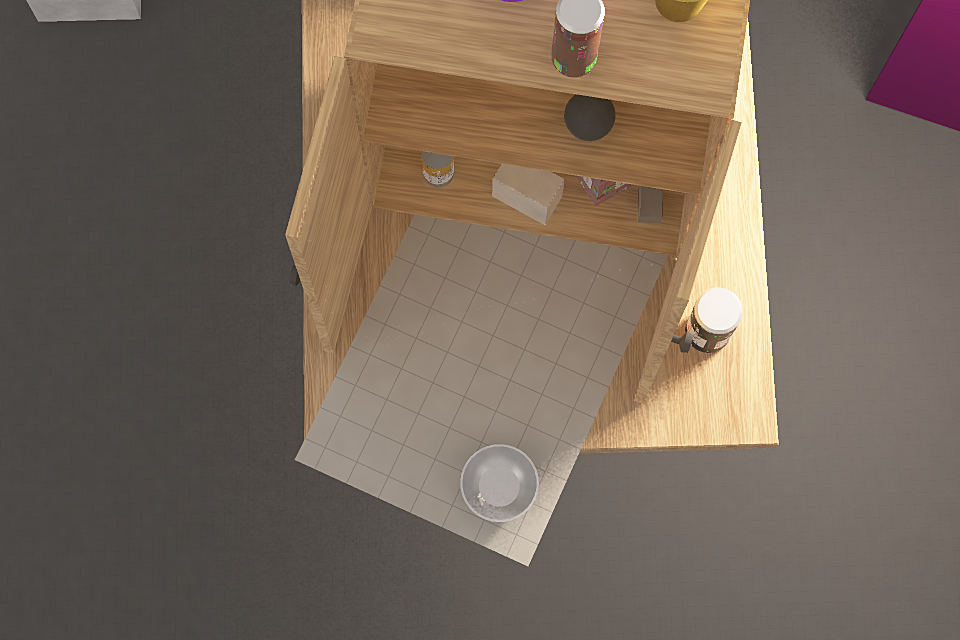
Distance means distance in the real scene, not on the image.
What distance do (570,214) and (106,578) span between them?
4.033 feet

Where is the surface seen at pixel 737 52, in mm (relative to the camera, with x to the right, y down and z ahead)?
(299, -311, 2114)

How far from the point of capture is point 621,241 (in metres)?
2.641

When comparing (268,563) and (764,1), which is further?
(764,1)

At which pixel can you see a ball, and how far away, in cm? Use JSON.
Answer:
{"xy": [589, 117], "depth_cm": 232.3}

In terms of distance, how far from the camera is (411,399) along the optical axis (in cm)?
258.6

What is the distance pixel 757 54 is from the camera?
11.774 ft

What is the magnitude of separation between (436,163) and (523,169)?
12.5 centimetres

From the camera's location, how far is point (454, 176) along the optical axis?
8.743 ft

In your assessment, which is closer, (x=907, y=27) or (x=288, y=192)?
(x=907, y=27)

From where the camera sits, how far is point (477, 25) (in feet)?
6.957

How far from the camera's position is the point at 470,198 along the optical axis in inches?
104.58

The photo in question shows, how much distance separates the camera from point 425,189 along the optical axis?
2.660m

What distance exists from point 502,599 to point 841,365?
0.777 meters

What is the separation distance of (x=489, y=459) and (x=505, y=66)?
2.171 feet

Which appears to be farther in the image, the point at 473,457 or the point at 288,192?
the point at 288,192

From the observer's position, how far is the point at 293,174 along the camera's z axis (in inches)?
138.64

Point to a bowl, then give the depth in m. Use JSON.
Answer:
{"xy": [499, 483], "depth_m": 2.552}

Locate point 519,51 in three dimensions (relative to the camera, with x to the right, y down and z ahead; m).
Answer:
(0.046, -0.312, 2.113)
